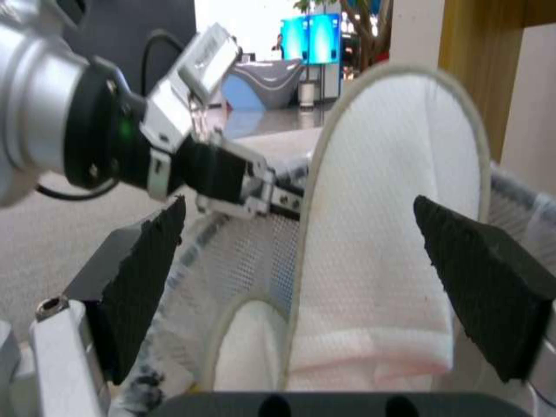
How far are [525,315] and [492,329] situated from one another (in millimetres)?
12

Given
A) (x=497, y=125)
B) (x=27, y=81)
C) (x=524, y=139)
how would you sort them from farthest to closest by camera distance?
(x=524, y=139), (x=497, y=125), (x=27, y=81)

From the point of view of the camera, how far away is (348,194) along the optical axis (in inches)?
6.88

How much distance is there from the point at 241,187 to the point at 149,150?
0.058 meters

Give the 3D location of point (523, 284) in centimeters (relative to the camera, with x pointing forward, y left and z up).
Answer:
(7.3, -6.4, -1.5)

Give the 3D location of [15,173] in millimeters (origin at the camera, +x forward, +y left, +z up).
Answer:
(169, 157, 15)

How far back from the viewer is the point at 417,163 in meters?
0.172

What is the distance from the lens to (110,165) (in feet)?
0.548

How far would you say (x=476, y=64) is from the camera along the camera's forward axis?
621 mm

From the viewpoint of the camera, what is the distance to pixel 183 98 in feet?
0.590

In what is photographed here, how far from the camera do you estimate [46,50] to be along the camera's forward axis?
6.15 inches

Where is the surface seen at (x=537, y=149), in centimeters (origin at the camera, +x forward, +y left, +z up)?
(99.2, -92.0, 15.2)

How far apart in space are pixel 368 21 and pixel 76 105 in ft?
6.733

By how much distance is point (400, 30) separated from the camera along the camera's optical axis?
4.481ft

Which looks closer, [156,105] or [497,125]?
[156,105]

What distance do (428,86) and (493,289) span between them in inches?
4.90

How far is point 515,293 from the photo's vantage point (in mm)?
75

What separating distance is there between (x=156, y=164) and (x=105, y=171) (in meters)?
0.030

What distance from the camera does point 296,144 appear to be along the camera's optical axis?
10.567ft

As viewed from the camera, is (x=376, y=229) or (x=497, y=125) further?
(x=497, y=125)

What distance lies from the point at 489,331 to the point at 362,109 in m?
0.122

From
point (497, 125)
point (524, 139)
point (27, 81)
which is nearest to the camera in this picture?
point (27, 81)

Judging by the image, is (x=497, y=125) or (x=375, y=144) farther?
(x=497, y=125)
